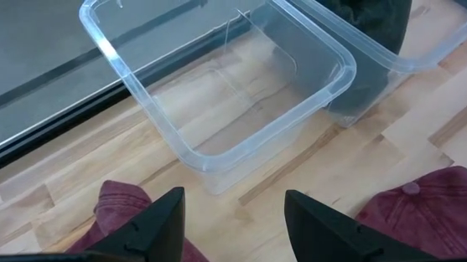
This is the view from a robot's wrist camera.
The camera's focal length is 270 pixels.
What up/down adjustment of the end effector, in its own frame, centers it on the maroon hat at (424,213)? 114 millimeters down.
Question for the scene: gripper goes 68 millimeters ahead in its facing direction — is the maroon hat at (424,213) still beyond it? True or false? True.
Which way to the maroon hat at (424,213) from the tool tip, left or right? right
